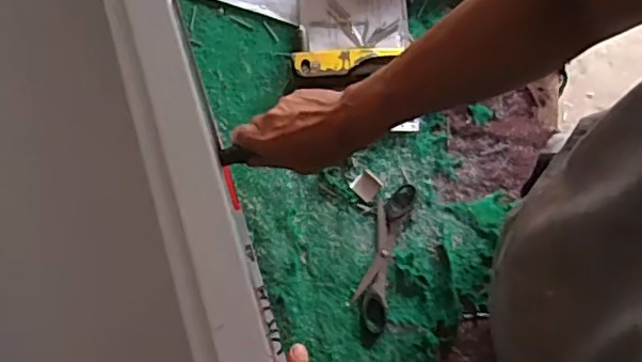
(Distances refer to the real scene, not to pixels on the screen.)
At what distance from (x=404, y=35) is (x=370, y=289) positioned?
0.33 metres

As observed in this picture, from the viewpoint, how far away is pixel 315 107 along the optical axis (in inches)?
23.67

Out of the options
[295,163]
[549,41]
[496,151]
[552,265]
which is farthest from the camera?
[496,151]

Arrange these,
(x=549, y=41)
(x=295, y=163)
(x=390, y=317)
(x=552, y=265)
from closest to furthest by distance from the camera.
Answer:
(x=552, y=265), (x=549, y=41), (x=295, y=163), (x=390, y=317)

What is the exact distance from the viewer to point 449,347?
0.68m

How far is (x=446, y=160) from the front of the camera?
2.468ft

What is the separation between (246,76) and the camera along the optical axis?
31.05 inches

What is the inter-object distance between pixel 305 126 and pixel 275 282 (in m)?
0.20

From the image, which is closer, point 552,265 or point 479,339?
point 552,265

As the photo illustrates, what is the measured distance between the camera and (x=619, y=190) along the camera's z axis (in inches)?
12.20

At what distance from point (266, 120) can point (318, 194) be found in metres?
0.15

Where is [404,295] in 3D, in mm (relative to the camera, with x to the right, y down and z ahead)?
(93, 127, 694)

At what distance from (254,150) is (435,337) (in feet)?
0.94

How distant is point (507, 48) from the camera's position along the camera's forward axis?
48.7 cm

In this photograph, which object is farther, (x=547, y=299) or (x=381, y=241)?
(x=381, y=241)

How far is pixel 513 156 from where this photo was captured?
29.95 inches

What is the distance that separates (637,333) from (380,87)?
31.5cm

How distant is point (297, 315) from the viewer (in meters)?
0.69

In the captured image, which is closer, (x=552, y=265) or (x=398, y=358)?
(x=552, y=265)

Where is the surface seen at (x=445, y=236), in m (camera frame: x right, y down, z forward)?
(0.143, 0.064, 0.720)

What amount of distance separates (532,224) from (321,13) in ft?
1.62

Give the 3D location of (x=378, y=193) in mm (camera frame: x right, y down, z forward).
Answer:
(67, 15, 736)

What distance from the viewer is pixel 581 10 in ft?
1.47
